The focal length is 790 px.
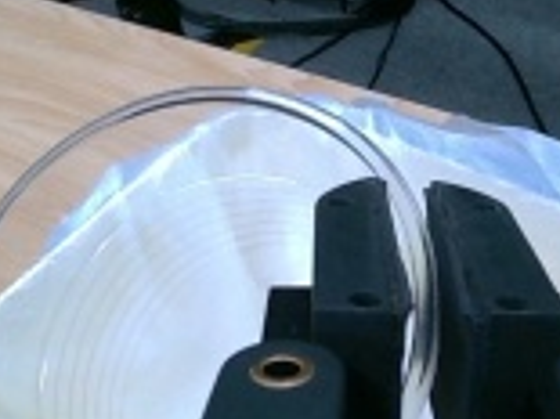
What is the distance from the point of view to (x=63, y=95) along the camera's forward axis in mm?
565

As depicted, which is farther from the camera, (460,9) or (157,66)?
(460,9)

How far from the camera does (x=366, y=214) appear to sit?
10.4 cm

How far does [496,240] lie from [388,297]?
0.02m

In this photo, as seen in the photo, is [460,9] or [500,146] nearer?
[500,146]

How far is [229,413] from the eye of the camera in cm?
6.6

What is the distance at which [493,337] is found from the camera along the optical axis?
75 millimetres

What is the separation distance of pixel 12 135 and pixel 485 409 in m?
0.51

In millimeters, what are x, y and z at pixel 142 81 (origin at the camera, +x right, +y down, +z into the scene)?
(-96, -91, 564)

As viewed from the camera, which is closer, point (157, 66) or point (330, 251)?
point (330, 251)

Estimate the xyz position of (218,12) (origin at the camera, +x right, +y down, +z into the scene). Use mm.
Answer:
(-134, -439, 1757)

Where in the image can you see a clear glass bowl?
(117, 287)

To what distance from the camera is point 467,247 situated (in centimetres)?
8.9

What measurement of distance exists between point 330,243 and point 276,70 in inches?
18.29

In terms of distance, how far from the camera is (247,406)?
6.7cm

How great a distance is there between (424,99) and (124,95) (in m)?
1.04

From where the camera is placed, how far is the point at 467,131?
24.6 centimetres

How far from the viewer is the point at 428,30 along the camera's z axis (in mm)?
1672
